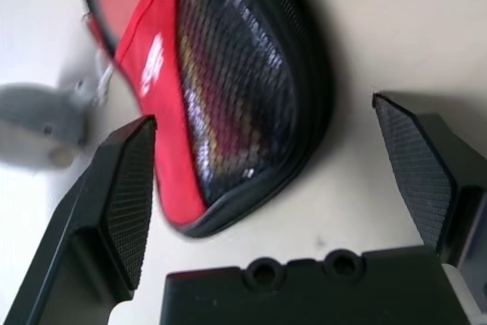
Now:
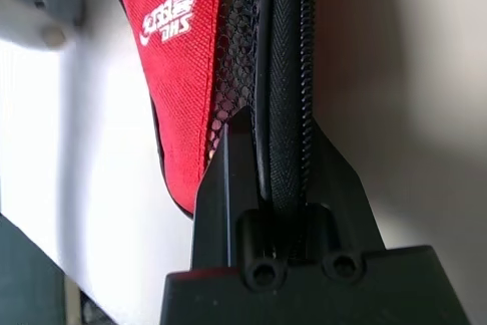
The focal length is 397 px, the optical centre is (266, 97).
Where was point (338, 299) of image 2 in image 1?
on the gripper
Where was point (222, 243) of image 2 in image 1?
on the gripper
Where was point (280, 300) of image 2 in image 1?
on the gripper
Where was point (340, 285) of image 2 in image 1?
on the gripper
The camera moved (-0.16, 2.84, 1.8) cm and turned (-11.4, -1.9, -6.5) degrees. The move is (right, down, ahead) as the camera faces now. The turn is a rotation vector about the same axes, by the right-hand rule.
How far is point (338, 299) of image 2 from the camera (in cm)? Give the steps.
Match in image 1: it moves with the camera, so can't triangulate
Depth by eye ≈ 6.1 cm
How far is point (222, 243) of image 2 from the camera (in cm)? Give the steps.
Match in image 1: it moves with the camera, so can't triangulate
Depth by eye ≈ 8.3 cm
